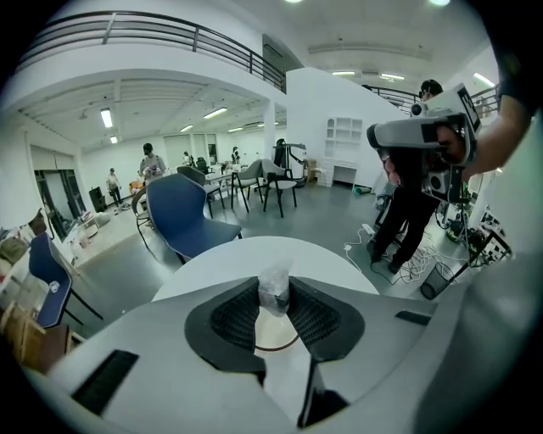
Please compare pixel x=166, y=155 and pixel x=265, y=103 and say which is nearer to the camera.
pixel x=265, y=103
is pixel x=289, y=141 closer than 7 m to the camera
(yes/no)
yes
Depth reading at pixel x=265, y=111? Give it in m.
3.44 m
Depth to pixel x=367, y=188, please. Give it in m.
3.25 m
